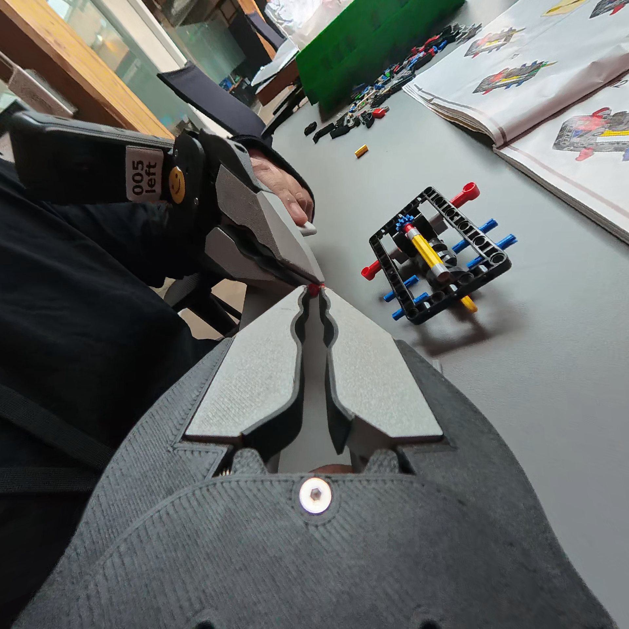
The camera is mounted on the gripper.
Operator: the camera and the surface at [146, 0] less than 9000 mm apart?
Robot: yes
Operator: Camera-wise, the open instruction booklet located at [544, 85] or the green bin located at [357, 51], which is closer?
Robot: the open instruction booklet
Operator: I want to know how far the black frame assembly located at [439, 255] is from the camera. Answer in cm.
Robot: 16.6 cm
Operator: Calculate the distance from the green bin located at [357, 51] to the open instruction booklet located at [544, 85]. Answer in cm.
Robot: 40.2 cm
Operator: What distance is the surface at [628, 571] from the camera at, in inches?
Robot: 3.3 in
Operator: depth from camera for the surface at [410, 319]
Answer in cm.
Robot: 15.0 cm
